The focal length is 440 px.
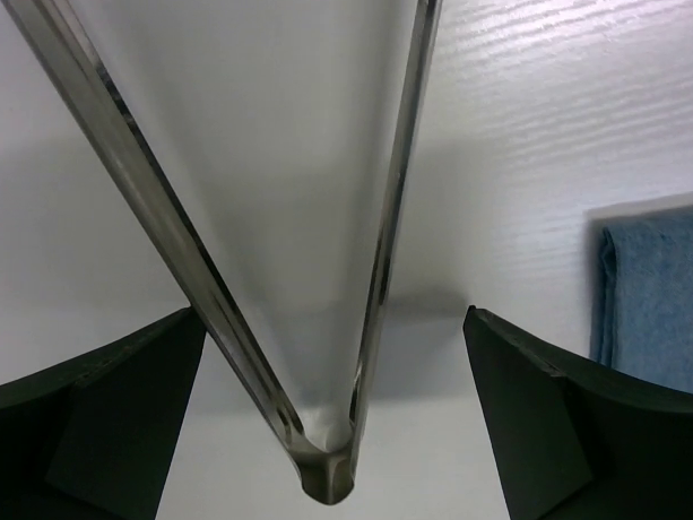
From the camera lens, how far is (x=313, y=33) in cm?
11.7

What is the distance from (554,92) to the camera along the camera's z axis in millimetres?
119

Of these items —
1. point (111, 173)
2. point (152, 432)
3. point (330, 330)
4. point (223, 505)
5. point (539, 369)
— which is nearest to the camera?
point (539, 369)

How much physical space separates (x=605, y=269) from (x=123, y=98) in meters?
0.156

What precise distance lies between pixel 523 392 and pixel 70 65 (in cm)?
14.3

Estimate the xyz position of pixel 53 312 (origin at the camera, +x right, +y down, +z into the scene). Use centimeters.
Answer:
(-10.9, 2.0, 16.4)

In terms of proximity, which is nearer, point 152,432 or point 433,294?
point 152,432

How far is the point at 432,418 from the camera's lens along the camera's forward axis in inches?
6.96

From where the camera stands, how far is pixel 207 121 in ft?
0.422

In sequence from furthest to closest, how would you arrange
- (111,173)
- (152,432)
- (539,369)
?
(111,173) → (152,432) → (539,369)

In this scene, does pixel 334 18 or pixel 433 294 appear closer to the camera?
pixel 334 18

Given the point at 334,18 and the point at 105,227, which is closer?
the point at 334,18

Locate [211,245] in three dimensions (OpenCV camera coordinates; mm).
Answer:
(-45, -5, 147)

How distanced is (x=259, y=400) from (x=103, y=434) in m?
0.081

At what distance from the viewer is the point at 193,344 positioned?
0.143m

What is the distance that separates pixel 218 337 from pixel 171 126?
2.82 inches

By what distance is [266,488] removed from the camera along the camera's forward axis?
0.203 metres

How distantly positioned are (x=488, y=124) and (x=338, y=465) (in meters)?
0.144

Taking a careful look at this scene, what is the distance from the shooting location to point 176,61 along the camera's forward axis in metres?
0.122

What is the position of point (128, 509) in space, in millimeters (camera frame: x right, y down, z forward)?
(-50, 57, 100)

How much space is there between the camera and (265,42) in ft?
0.388

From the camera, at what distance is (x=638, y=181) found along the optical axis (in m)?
0.129

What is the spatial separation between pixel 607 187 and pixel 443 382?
88mm
